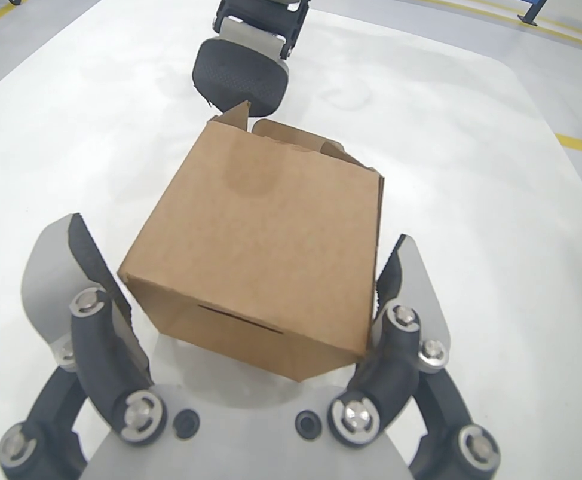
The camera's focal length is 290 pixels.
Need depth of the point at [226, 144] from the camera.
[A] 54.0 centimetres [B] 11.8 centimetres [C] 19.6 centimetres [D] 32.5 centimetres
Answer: B
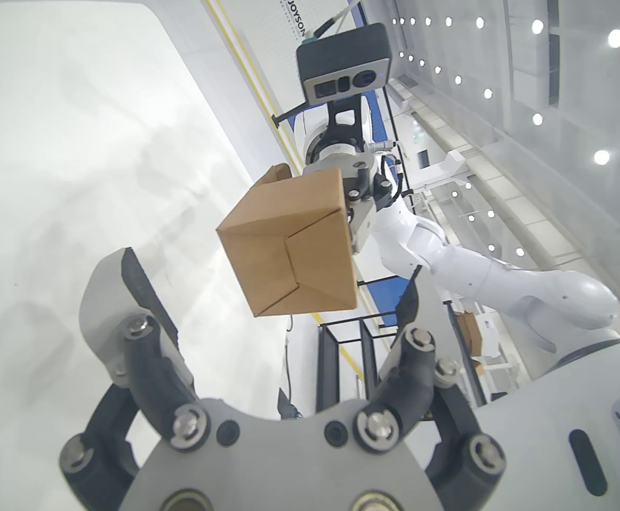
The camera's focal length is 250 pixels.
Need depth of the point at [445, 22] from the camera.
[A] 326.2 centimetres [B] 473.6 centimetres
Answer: B
